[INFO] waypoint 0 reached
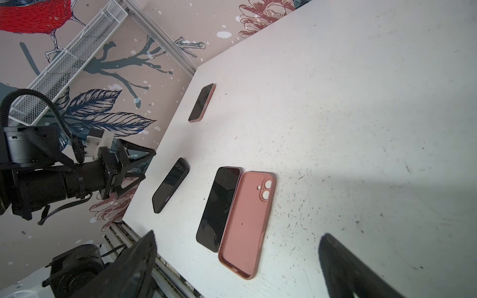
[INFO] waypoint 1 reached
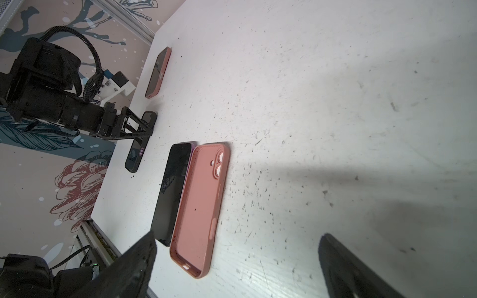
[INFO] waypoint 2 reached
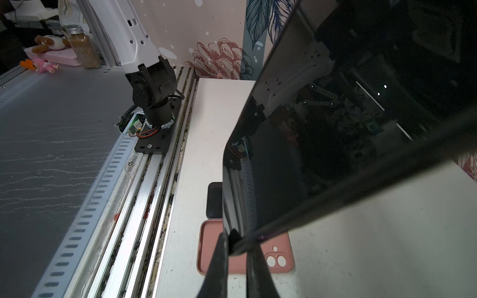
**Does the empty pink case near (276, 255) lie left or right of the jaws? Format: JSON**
{"result": "right"}

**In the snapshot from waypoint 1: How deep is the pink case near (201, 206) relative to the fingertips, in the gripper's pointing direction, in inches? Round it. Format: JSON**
{"result_in": 4}

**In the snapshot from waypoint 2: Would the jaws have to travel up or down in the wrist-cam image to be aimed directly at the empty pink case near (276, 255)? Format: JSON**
{"result": "down"}

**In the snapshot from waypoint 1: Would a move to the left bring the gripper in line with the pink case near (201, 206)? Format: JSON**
{"result": true}

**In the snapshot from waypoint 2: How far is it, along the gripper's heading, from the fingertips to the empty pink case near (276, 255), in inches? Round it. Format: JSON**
{"result_in": 4}

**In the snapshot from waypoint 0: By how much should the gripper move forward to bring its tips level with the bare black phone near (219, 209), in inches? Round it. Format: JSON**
{"result_in": 7}

